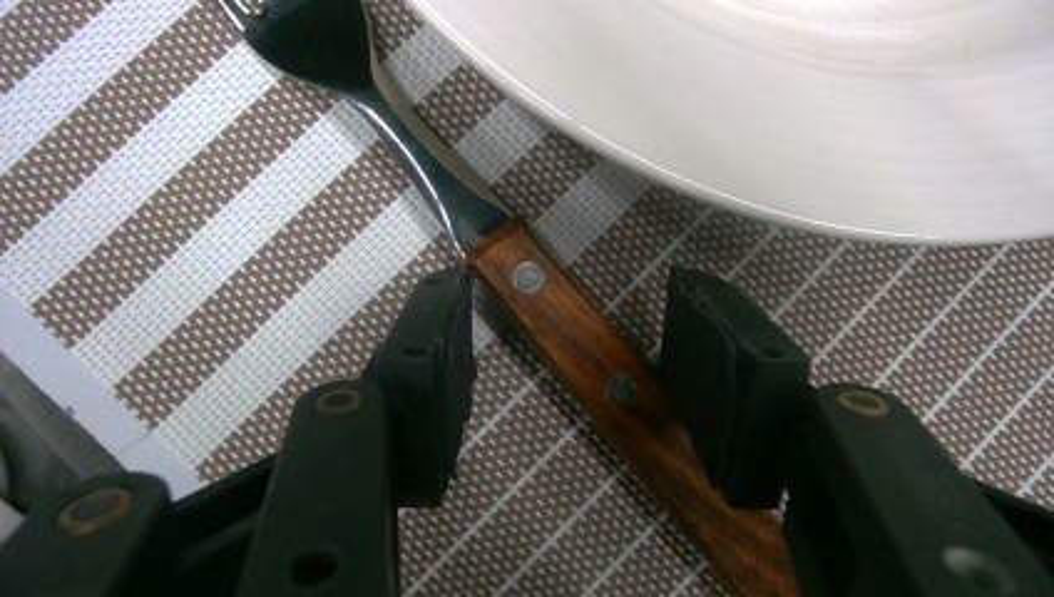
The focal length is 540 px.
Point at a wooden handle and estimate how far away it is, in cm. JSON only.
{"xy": [587, 351], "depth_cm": 9.2}
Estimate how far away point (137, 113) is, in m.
0.108
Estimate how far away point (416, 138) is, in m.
0.108
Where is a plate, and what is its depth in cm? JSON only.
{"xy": [846, 118], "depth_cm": 8.6}
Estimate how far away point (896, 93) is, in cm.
9.0
